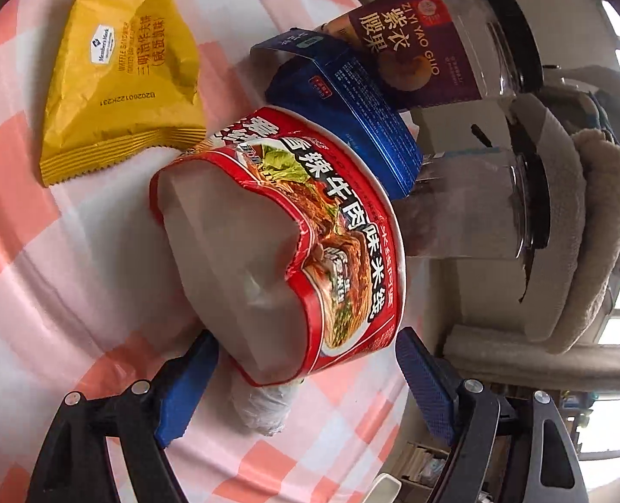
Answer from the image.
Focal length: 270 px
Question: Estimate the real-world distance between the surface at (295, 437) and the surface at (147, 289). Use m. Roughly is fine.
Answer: 0.15

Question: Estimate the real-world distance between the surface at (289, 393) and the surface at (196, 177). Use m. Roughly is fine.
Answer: 0.10

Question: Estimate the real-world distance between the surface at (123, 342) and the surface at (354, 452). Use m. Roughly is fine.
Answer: 0.25

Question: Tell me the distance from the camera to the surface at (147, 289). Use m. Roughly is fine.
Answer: 0.10

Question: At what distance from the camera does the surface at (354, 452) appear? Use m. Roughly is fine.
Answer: 0.22

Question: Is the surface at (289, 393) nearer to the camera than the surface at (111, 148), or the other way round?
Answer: surface at (111, 148)

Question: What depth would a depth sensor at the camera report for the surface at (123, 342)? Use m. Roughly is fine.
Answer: 0.09

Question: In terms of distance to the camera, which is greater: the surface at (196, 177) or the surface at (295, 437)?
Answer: surface at (295, 437)

